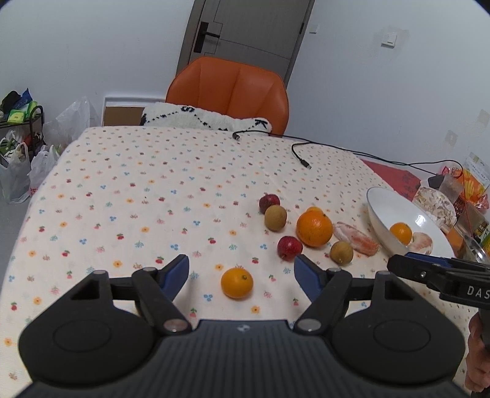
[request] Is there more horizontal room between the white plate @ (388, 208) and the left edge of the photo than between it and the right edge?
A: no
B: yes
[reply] B
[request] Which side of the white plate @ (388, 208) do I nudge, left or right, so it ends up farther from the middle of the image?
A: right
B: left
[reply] B
